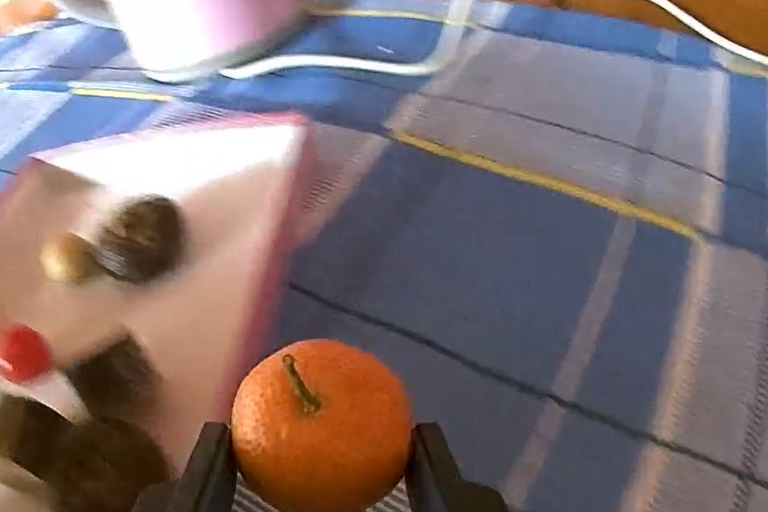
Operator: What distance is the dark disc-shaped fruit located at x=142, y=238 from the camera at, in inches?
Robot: 9.4 inches
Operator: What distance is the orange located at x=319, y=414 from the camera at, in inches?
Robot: 4.1 inches
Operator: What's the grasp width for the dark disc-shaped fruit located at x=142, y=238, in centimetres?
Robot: 4.4 centimetres
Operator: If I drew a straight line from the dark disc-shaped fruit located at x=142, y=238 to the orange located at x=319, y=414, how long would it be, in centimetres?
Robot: 16.2 centimetres
